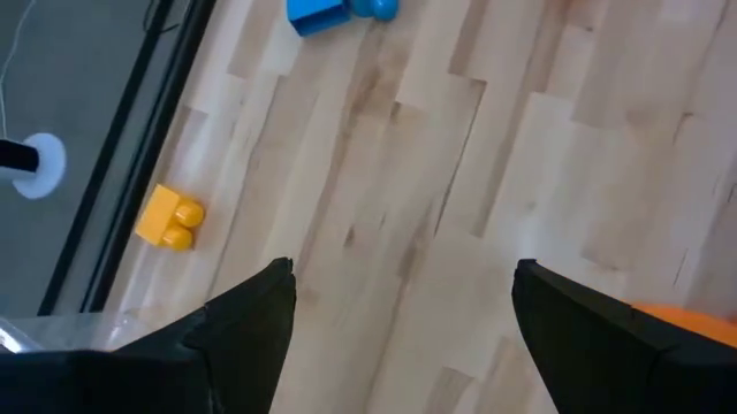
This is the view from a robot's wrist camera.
nearer the camera? the spot at pixel (628,148) or the spot at pixel (188,246)
Answer in a sentence.
Between the spot at pixel (628,148) and the spot at pixel (188,246), the lens is nearest to the spot at pixel (628,148).
What is the distance between the camera and the spot at pixel (632,94)? Answer in a sentence.
The depth of the spot at pixel (632,94) is 34.6 centimeters.
please estimate depth for the spot at pixel (190,212)
Answer in a sentence.
The spot at pixel (190,212) lies at roughly 42.3 centimeters from the camera.
